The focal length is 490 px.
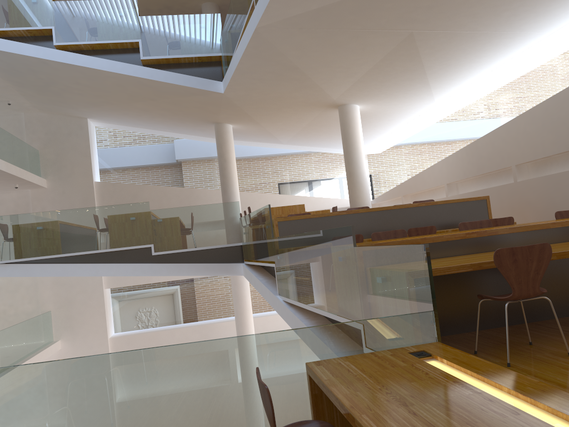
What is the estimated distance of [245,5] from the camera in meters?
6.79

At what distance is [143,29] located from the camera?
29.8ft

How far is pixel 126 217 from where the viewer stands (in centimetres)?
877

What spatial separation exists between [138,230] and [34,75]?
4.00m

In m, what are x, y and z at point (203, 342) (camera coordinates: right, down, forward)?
(-0.43, 0.69, 2.64)

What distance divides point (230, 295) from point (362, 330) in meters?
11.2

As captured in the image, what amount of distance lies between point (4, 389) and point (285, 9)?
4687 mm

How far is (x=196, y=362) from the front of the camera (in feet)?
8.63

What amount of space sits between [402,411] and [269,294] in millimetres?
5212

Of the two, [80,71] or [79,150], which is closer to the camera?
[80,71]

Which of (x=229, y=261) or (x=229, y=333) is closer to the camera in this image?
(x=229, y=261)

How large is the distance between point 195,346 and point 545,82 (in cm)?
659

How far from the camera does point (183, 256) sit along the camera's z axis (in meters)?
9.14

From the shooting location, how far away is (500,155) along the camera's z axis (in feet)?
26.3

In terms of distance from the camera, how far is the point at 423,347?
2649 mm

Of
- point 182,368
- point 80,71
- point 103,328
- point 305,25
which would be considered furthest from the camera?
point 103,328

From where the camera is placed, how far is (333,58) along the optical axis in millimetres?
7255

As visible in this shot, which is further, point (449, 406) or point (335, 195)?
point (335, 195)

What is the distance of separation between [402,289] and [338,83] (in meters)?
6.07

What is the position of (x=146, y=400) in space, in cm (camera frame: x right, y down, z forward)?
(-72, 98, 260)

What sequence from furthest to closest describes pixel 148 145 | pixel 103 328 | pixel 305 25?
pixel 148 145 > pixel 103 328 > pixel 305 25

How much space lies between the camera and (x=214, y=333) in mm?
13226

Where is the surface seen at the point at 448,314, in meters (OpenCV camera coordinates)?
(1.29, 0.79, 3.88)
